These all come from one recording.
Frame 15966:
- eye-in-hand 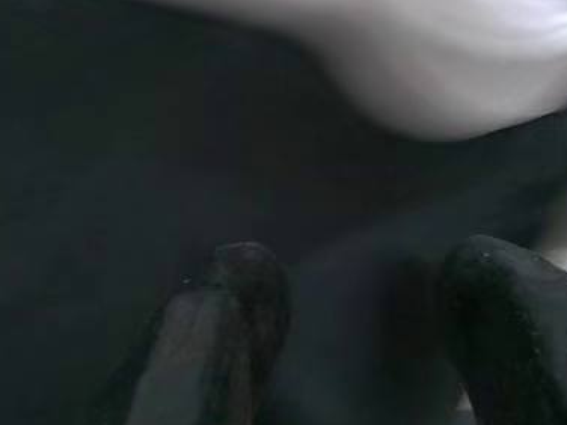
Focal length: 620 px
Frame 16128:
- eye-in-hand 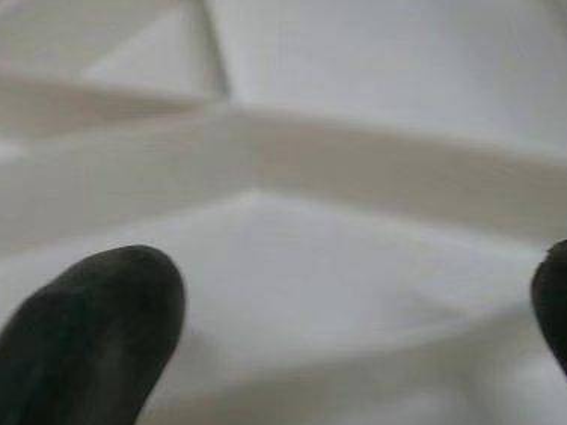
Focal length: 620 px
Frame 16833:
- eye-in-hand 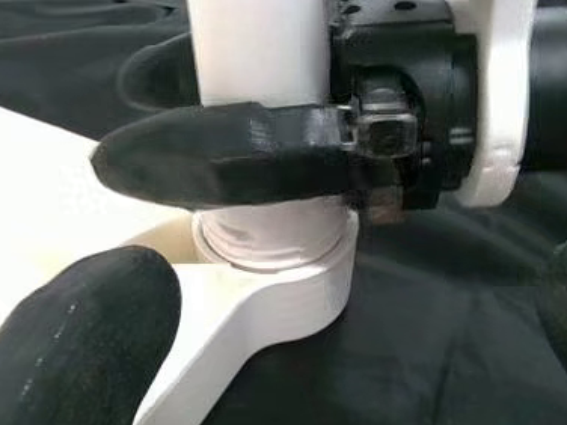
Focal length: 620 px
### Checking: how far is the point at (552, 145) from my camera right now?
around 6.1 inches

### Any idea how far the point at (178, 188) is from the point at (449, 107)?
around 2.7 inches

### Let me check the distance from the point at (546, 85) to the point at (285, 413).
around 5.1 inches

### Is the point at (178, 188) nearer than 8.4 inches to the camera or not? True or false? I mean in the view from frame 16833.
true

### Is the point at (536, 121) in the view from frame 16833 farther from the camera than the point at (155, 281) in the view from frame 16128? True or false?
true

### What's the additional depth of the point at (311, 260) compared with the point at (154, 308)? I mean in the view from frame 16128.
around 2.5 inches

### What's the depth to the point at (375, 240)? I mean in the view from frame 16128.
around 5.8 inches

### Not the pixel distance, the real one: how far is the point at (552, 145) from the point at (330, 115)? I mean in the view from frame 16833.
around 2.3 inches

